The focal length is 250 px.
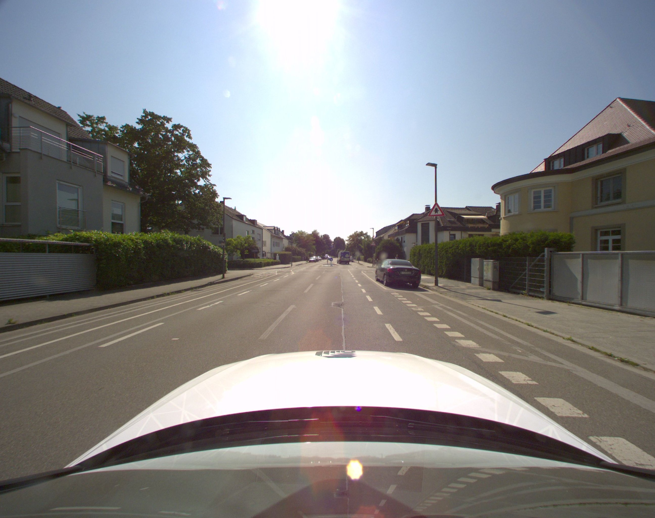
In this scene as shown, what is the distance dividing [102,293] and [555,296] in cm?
1752

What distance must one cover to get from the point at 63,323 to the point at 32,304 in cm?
332

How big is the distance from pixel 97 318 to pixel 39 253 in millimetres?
5134

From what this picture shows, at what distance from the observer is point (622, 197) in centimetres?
1399

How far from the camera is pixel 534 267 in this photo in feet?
32.8

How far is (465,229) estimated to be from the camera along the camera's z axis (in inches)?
1579

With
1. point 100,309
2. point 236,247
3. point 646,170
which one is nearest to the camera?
point 100,309

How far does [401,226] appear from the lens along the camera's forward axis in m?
53.6

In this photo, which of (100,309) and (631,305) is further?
(100,309)

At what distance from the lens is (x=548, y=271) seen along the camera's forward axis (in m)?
8.99

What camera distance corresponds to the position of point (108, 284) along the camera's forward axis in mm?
10901

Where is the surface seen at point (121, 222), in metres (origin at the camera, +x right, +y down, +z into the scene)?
(-14.96, -2.46, 17.44)

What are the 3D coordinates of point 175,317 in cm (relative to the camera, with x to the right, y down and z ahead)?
(-400, 150, 625)

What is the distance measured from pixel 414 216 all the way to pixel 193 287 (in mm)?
40919

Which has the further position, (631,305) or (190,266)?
(190,266)

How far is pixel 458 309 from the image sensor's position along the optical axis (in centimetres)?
720

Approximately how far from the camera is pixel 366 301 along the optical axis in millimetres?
8029

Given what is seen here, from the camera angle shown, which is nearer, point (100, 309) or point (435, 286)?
point (100, 309)

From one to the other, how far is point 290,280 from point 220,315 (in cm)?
921

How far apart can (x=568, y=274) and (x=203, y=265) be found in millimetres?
20614

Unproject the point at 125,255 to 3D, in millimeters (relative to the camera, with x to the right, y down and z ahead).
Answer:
(-9636, -113, 11429)

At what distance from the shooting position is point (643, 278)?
6.29 m

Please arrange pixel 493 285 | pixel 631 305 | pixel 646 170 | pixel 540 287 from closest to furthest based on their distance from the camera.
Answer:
pixel 631 305 < pixel 540 287 < pixel 493 285 < pixel 646 170
